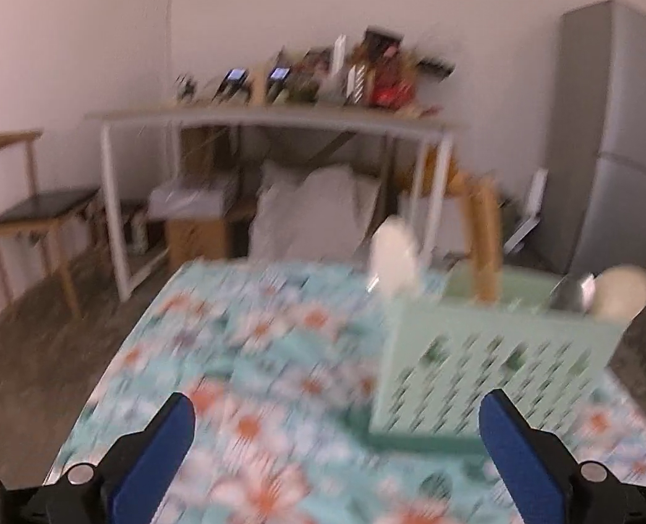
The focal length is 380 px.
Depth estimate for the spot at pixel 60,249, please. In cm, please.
108.1 cm
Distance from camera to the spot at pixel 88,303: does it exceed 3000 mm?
No
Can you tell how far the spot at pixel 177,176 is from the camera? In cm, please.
167.4 cm
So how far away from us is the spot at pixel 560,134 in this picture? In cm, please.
184.4 cm
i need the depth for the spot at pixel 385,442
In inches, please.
10.5 in
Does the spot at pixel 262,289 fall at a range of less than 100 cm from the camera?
Yes
